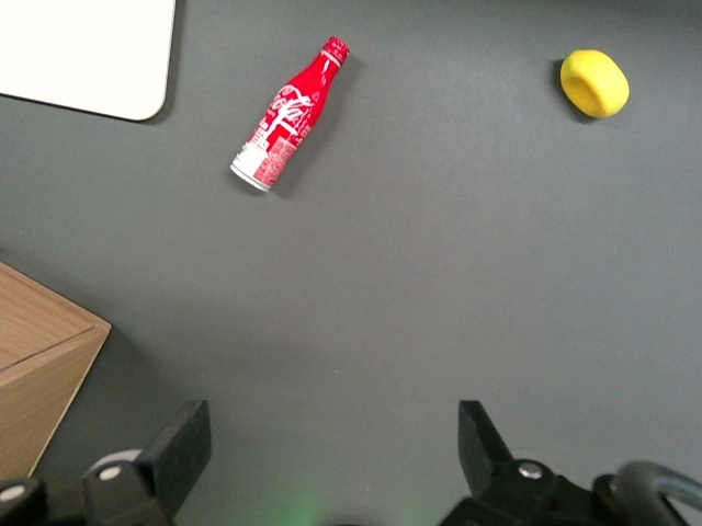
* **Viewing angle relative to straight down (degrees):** 9 deg
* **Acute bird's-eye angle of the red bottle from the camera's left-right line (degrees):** 55 deg
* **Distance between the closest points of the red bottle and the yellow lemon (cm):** 24.6 centimeters
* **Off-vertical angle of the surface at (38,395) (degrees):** 1 deg
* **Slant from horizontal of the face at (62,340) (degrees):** 90 deg
